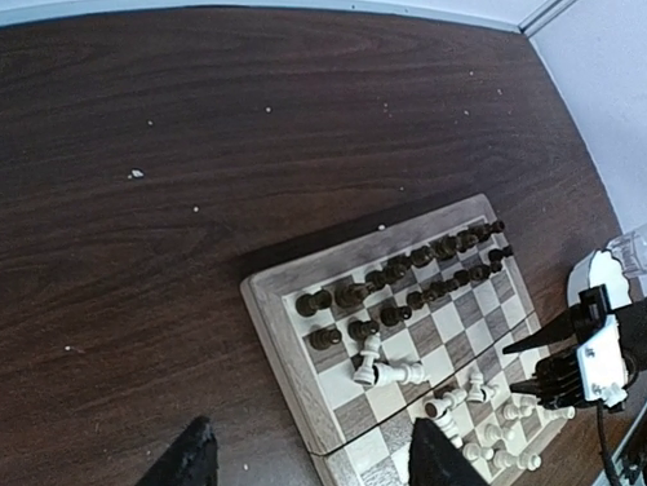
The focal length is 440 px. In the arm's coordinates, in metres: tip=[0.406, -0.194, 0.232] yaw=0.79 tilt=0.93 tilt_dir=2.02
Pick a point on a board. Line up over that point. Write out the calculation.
Board: pixel (455, 334)
Going straight down, the gripper lands at: (183, 408)
Gap right in the image ≈ 0.230 m
Gap up in the image ≈ 0.066 m
Image right, in the arm's axes = (cos(yaw), sin(yaw)) = (cos(0.79), sin(0.79)) = (0.704, 0.710)
Image up, in the arm's axes = (-sin(yaw), cos(yaw)) = (-0.710, 0.704)
Move = gap right × image right + gap up × image up = 0.230 × (0.704, 0.710) + 0.066 × (-0.710, 0.704) = (0.115, 0.210) m
Goal = tip + move = (0.406, -0.194) + (0.115, 0.210) = (0.521, 0.016) m
Length of the move = √(0.115² + 0.210²) = 0.239 m
Lined up already (within 0.02 m)? 0.239 ≥ 0.02, so no
